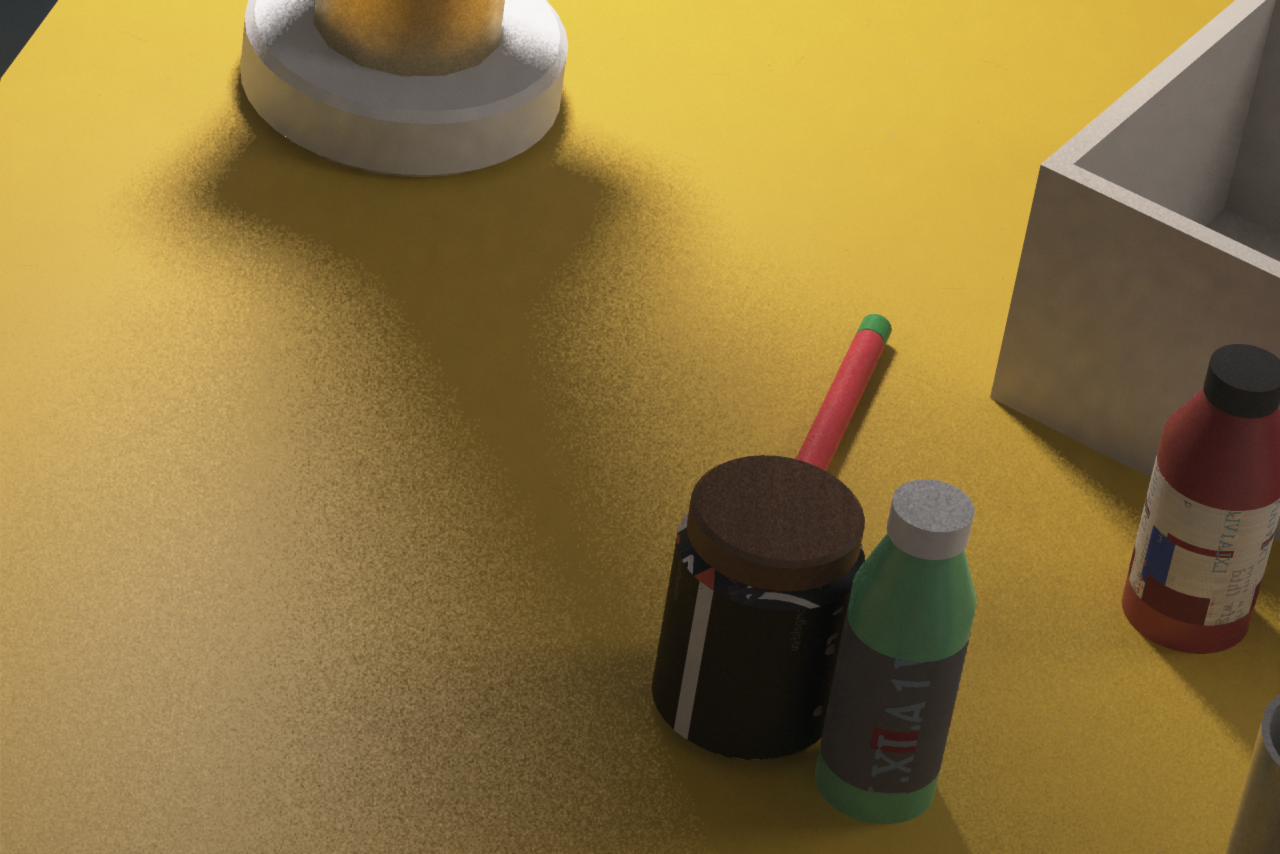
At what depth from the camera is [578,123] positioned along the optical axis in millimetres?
2101

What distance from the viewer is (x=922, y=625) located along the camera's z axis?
1704mm

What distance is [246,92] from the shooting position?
2.078 metres

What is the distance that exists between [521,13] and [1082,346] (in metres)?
0.323

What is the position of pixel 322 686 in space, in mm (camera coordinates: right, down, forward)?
(-120, 98, 1784)

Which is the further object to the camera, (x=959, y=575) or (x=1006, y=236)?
(x=1006, y=236)

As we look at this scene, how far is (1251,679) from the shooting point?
1.856 meters

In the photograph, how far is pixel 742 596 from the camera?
172.9cm

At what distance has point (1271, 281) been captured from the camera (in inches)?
73.54

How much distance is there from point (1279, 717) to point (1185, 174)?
415 mm

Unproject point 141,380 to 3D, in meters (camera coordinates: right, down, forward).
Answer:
(-0.203, -0.019, 1.917)

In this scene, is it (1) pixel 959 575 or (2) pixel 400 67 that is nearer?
(1) pixel 959 575

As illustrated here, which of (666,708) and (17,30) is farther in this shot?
(666,708)

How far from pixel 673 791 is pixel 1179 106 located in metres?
0.415

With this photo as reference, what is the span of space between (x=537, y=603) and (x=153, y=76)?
379 mm

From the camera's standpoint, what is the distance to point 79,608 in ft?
5.911

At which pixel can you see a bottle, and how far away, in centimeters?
(900, 660), 171.3 centimeters

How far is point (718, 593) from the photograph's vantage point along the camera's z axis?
1.731 m
